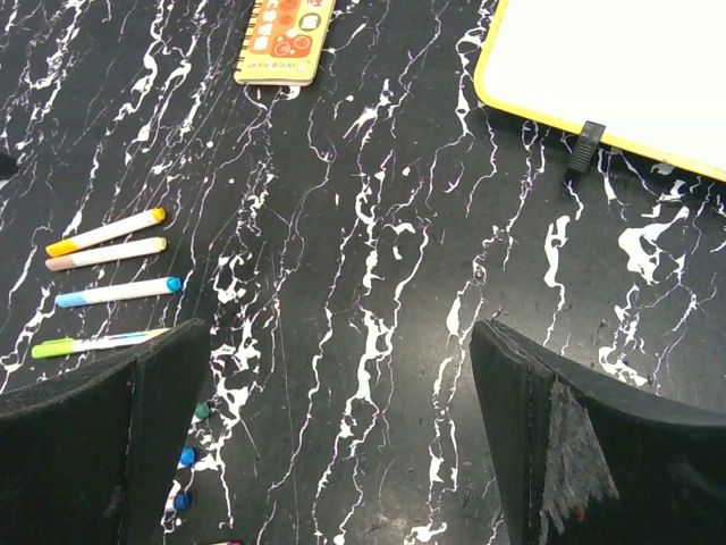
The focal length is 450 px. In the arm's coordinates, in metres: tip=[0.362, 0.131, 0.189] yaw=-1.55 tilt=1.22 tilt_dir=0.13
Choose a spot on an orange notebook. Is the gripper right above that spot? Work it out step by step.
Orange notebook: at (284, 40)
Going straight down, the gripper lands at: (417, 377)
Gap right in the image: about -0.105 m
Gap up in the image: about 0.304 m
Image right, in the arm's axes = (cos(yaw), sin(yaw)) = (cos(-1.55), sin(-1.55)) = (0.021, -1.000)
Image up, in the arm's axes = (-sin(yaw), cos(yaw)) = (1.000, 0.021)
Move = gap right * image right + gap up * image up = -0.105 * (0.021, -1.000) + 0.304 * (1.000, 0.021) = (0.302, 0.111) m
New position = tip + move = (0.362, 0.131) + (0.302, 0.111) = (0.664, 0.242) m
Length of the move = sqrt(0.302^2 + 0.111^2) = 0.322 m
Lined up (within 0.02 m)? 0.322 >= 0.02, so no
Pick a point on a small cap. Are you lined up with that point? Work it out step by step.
Small cap: at (175, 283)
Going straight down, the gripper lands at: (417, 377)
Gap right in the image: about -0.196 m
Gap up in the image: about 0.082 m
Image right, in the arm's axes = (cos(yaw), sin(yaw)) = (cos(-1.55), sin(-1.55)) = (0.021, -1.000)
Image up, in the arm's axes = (-sin(yaw), cos(yaw)) = (1.000, 0.021)
Move = gap right * image right + gap up * image up = -0.196 * (0.021, -1.000) + 0.082 * (1.000, 0.021) = (0.078, 0.198) m
New position = tip + move = (0.362, 0.131) + (0.078, 0.198) = (0.440, 0.329) m
Length of the move = sqrt(0.078^2 + 0.198^2) = 0.213 m
Lined up (within 0.02 m)? 0.213 >= 0.02, so no
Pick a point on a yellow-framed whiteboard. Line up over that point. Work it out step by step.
Yellow-framed whiteboard: at (633, 67)
Going straight down, the gripper lands at: (417, 377)
Gap right in the image: about 0.152 m
Gap up in the image: about 0.177 m
Image right, in the arm's axes = (cos(yaw), sin(yaw)) = (cos(-1.55), sin(-1.55)) = (0.021, -1.000)
Image up, in the arm's axes = (-sin(yaw), cos(yaw)) = (1.000, 0.021)
Move = gap right * image right + gap up * image up = 0.152 * (0.021, -1.000) + 0.177 * (1.000, 0.021) = (0.180, -0.148) m
New position = tip + move = (0.362, 0.131) + (0.180, -0.148) = (0.542, -0.017) m
Length of the move = sqrt(0.180^2 + (-0.148)^2) = 0.233 m
Lined up already (within 0.02 m)? 0.233 >= 0.02, so no
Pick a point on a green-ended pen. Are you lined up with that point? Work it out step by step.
Green-ended pen: at (61, 346)
Going straight down, the gripper lands at: (417, 377)
Gap right in the image: about -0.303 m
Gap up in the image: about 0.034 m
Image right, in the arm's axes = (cos(yaw), sin(yaw)) = (cos(-1.55), sin(-1.55)) = (0.021, -1.000)
Image up, in the arm's axes = (-sin(yaw), cos(yaw)) = (1.000, 0.021)
Move = gap right * image right + gap up * image up = -0.303 * (0.021, -1.000) + 0.034 * (1.000, 0.021) = (0.028, 0.304) m
New position = tip + move = (0.362, 0.131) + (0.028, 0.304) = (0.390, 0.435) m
Length of the move = sqrt(0.028^2 + 0.304^2) = 0.305 m
Lined up (within 0.02 m)? 0.305 >= 0.02, so no
